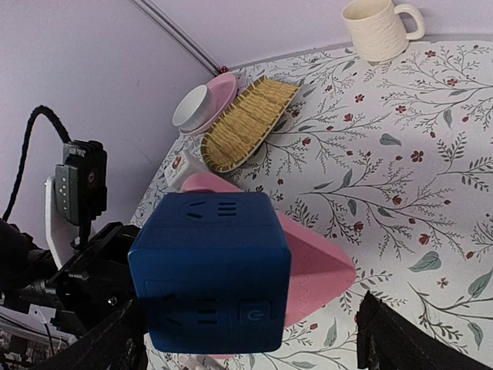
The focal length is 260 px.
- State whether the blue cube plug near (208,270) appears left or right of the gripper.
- Left
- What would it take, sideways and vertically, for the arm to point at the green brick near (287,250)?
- I can't answer that: there isn't a green brick in the photo.
